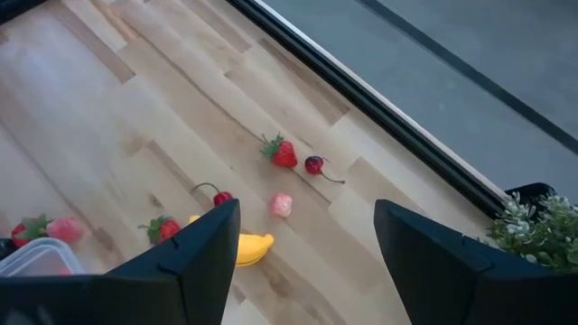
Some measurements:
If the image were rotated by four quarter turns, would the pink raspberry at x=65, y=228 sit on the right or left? Left.
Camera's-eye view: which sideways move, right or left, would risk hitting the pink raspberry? Left.
